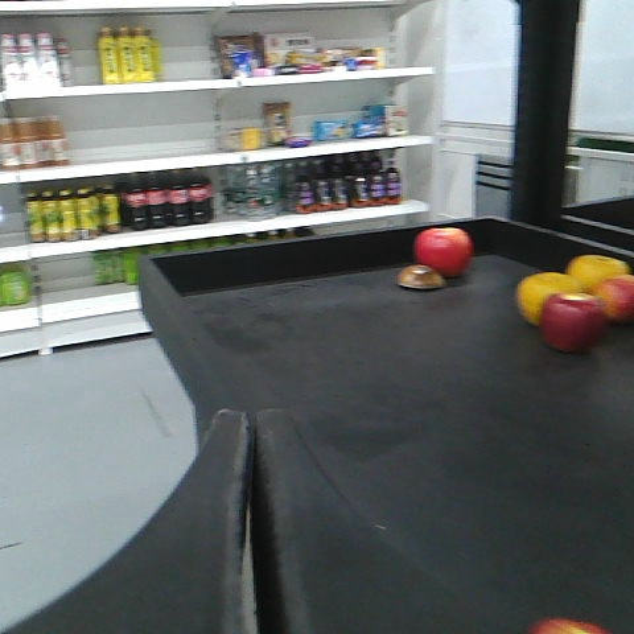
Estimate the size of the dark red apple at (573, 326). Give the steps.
Actual size ≈ 7.4 cm
Edge pixels: (573, 293), (573, 352)
Size in the image = 352 - 293 = 59 px
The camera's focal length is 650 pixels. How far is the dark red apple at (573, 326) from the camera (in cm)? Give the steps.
Distance = focal length * actual size / size in the image = 650 * 7.4 / 59 = 81.5 cm
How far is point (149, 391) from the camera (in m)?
2.284
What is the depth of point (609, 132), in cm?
184.6
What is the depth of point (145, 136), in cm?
288.8
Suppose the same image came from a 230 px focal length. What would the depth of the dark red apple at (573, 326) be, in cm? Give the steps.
Distance = focal length * actual size / size in the image = 230 * 7.4 / 59 = 28.8 cm
